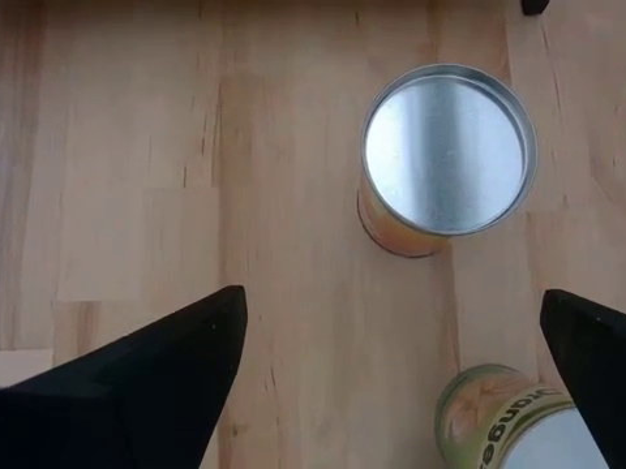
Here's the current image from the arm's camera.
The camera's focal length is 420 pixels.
Question: Do we move right or left to line up with the silver-topped can?
Answer: right

Question: What is the forward (approach-axis) distance from the jaw tips to the silver-topped can in cm? Leave out the unit.
Answer: 6.7

